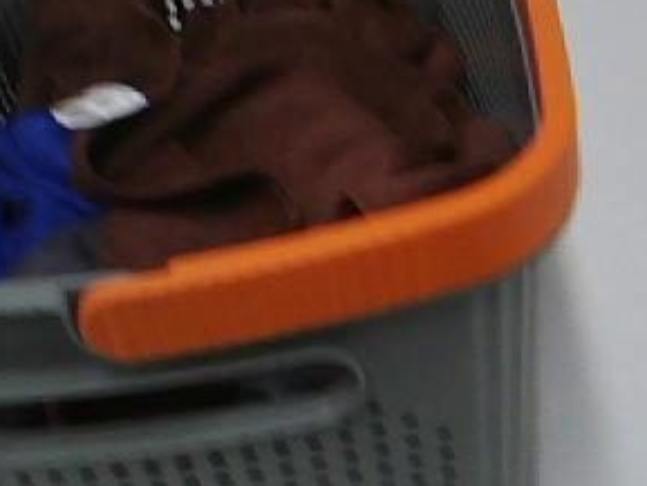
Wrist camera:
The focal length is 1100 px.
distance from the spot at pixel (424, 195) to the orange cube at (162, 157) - Not in the image
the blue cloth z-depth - 500 millimetres
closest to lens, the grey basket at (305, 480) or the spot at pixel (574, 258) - The grey basket at (305, 480)
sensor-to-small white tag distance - 473 millimetres
